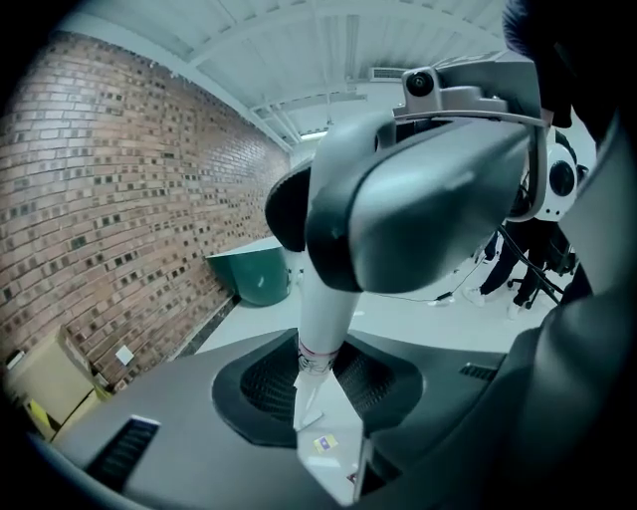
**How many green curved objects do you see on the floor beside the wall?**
One

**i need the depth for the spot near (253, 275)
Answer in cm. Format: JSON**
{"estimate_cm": 114.2}

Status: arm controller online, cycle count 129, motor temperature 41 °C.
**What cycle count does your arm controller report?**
My arm controller reports a cycle count of 129.

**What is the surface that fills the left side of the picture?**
A brick wall

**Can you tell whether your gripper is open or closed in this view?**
No, I can't tell from this view whether my gripper is open or closed.

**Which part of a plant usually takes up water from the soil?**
The roots

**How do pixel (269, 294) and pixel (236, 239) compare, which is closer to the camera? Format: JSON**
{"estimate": "pixel (269, 294)"}

